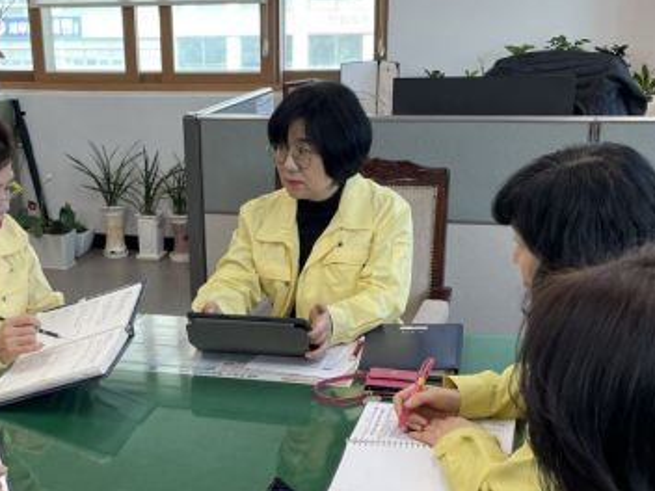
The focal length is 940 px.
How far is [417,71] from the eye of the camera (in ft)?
16.8

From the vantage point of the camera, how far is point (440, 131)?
2.94 m

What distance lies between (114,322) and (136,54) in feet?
13.2

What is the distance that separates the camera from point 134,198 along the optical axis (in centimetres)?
547

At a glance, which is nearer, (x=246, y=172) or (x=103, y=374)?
(x=103, y=374)

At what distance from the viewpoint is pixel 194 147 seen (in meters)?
3.06

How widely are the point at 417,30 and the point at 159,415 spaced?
12.7ft

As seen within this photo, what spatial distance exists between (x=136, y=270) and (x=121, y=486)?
12.9 ft

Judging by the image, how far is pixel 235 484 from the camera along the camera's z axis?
4.18 feet

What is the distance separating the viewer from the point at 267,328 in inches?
67.8

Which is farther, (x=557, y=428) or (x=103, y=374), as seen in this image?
(x=103, y=374)

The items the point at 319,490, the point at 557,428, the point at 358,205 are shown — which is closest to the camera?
the point at 557,428

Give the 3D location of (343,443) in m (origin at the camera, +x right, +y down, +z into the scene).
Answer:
(0.02, 0.30, 1.41)

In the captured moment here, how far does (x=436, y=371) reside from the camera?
66.8 inches

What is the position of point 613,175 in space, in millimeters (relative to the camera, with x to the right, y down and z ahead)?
(386, -92, 1374)

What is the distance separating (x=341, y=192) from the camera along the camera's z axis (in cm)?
224

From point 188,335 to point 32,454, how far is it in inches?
18.9

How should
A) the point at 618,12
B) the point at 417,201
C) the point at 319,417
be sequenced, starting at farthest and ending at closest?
the point at 618,12, the point at 417,201, the point at 319,417

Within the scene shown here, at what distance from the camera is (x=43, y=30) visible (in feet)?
18.2

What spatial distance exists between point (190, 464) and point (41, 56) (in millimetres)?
4741

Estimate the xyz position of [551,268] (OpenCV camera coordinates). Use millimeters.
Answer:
(307, 35, 1371)

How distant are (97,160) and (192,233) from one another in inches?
101

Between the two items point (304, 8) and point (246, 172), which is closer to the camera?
point (246, 172)
